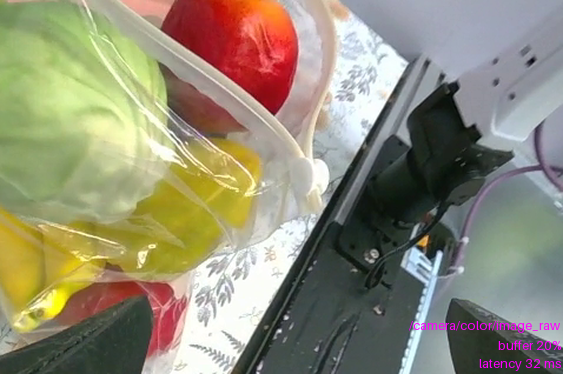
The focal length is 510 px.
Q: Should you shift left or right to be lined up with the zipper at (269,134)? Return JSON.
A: {"result": "left"}
